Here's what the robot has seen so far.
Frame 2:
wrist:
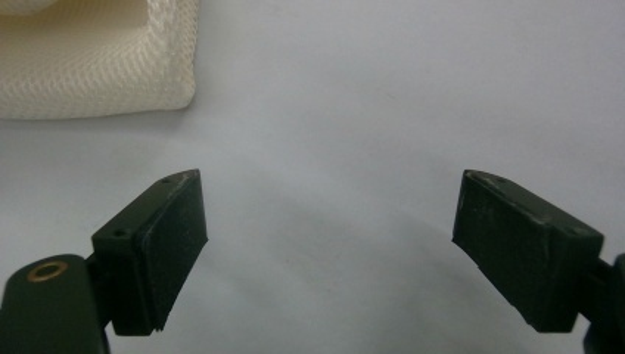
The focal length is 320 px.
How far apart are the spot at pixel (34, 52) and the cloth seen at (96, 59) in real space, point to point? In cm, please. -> ~4.2cm
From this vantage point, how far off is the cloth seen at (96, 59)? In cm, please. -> ~14.1cm
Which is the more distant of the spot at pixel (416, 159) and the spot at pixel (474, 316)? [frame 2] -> the spot at pixel (416, 159)
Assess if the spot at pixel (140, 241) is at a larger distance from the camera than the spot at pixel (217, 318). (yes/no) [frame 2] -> no
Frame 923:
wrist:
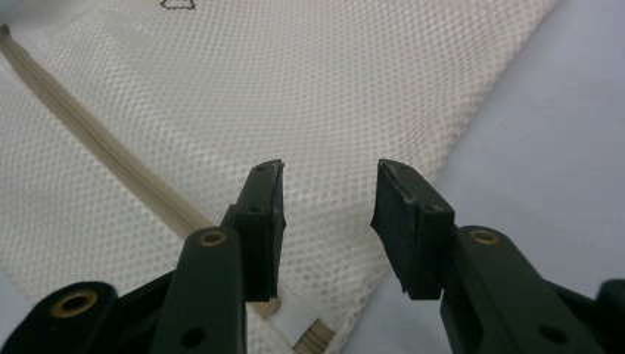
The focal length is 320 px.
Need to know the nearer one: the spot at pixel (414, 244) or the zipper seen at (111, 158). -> the spot at pixel (414, 244)
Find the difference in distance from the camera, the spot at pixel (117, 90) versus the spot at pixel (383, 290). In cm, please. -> ~6.2cm
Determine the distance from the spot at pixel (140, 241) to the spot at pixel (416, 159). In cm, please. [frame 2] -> ~10.7cm
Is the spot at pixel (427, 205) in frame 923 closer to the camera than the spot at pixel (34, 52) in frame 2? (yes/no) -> yes
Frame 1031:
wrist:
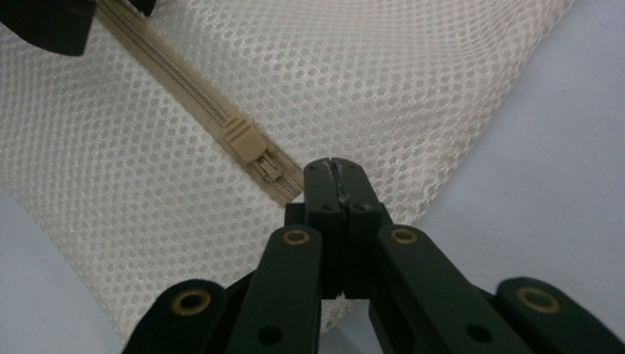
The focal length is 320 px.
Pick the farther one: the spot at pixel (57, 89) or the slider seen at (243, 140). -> the spot at pixel (57, 89)
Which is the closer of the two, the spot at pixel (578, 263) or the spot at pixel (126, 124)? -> the spot at pixel (578, 263)
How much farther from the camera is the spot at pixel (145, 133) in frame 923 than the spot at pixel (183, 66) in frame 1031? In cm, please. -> 4.8cm
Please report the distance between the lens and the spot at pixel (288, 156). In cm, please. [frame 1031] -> ~10.7cm
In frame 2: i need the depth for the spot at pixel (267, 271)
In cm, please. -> ~11.8cm
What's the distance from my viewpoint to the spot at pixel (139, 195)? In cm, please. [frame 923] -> ~16.2cm
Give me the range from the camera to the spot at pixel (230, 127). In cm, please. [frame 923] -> ~16.8cm
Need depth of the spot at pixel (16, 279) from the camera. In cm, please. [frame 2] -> ~6.4cm
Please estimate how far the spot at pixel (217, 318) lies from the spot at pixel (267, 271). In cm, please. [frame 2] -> ~2.3cm
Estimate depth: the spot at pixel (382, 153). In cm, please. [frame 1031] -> ~10.1cm
